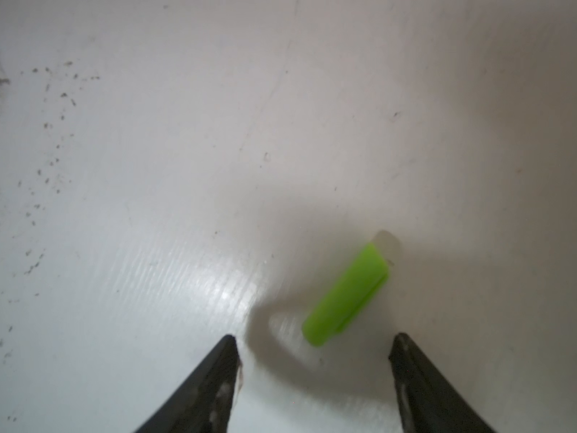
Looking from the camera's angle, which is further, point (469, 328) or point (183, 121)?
point (183, 121)

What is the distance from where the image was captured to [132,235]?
0.381 feet

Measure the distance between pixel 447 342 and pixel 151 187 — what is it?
0.137 m

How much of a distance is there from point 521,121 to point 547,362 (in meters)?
0.085

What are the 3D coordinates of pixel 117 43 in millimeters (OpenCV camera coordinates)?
(-74, -71, 114)

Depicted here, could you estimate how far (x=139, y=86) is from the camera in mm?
112

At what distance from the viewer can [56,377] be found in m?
0.129

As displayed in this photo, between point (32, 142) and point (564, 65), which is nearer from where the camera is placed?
point (564, 65)

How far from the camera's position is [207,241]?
108 mm

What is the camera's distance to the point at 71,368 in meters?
0.127

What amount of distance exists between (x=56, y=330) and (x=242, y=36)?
15.1 centimetres

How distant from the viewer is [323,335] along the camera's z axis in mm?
97

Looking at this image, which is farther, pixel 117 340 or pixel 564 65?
pixel 117 340

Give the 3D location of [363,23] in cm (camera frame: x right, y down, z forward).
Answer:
(3.0, -7.0, 9.0)

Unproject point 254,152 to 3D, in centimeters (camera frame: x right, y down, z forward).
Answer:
(-1.3, -2.5, 10.2)

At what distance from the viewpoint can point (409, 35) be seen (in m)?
0.087

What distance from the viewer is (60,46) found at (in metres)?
0.121

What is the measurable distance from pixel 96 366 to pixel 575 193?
0.210 metres

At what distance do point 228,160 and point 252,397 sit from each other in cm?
9.5

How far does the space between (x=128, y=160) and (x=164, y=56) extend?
0.147 feet

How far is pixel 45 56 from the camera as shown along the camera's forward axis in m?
0.123
